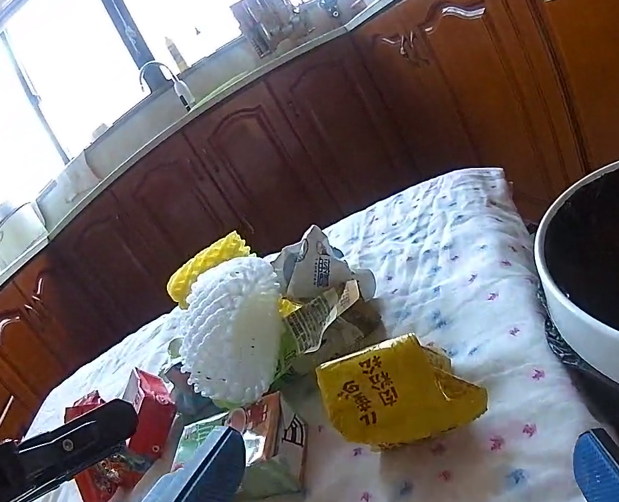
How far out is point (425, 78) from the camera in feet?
3.607

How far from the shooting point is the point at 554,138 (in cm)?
71.6

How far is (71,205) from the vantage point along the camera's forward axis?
1865 millimetres

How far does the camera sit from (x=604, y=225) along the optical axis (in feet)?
0.725

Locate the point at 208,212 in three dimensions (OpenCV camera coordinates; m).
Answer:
(-0.390, -0.152, 1.538)

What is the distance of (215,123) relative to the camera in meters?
1.451

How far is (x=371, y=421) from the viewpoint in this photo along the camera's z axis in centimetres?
16.2

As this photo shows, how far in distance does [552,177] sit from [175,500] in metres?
0.940

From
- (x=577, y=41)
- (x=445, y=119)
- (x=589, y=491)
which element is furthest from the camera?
(x=445, y=119)

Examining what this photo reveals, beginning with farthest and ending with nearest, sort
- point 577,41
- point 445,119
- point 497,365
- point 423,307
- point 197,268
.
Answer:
1. point 445,119
2. point 577,41
3. point 197,268
4. point 423,307
5. point 497,365

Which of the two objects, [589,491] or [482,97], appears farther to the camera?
[482,97]

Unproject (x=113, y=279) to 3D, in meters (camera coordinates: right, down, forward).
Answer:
(-0.803, 0.083, 1.534)

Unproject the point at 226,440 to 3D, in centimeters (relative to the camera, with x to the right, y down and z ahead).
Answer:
(-2.5, 5.1, 10.6)

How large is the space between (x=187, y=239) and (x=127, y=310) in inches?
15.56

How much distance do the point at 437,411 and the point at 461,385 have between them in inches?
0.66

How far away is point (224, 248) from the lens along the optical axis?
0.300 metres

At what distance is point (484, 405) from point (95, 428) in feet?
0.574

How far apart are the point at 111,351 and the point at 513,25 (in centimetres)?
90.5

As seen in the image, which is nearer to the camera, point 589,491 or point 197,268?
point 589,491

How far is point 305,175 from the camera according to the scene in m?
1.560

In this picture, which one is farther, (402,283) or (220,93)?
(220,93)

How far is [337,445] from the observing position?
202 mm

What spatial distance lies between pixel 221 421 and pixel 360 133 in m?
1.444
